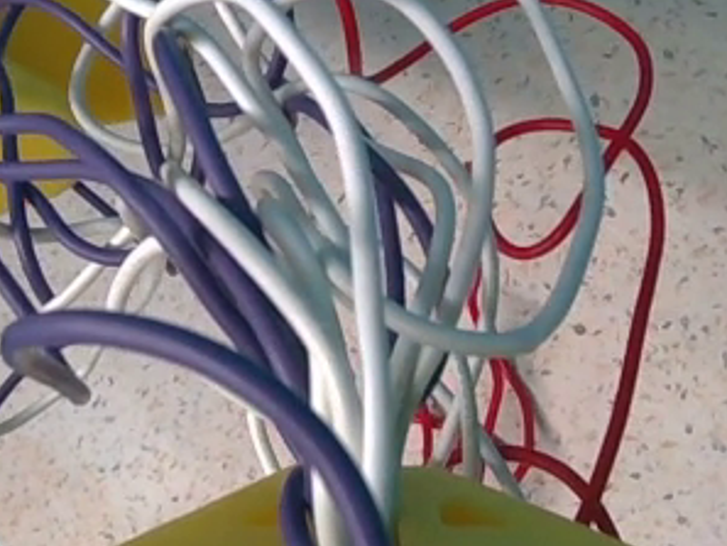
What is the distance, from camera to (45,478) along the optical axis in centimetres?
38.3

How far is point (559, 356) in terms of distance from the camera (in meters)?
0.285

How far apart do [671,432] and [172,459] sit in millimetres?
177

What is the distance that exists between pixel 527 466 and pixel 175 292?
0.161 metres

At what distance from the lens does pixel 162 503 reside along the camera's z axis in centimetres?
34.8

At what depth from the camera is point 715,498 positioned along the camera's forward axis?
9.89 inches

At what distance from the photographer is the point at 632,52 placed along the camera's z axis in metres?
0.300

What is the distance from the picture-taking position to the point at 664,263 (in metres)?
0.276

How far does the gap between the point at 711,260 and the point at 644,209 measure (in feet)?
0.083

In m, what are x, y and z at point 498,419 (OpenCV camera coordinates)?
(0.040, 0.042, 0.289)

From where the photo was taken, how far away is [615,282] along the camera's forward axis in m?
0.282

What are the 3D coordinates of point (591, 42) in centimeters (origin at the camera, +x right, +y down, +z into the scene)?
(7.5, -7.6, 31.0)

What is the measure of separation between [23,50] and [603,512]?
0.610ft

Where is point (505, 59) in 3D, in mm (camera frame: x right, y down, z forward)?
(49, -74, 325)

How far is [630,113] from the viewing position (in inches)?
11.54

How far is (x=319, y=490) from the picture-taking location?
69 millimetres
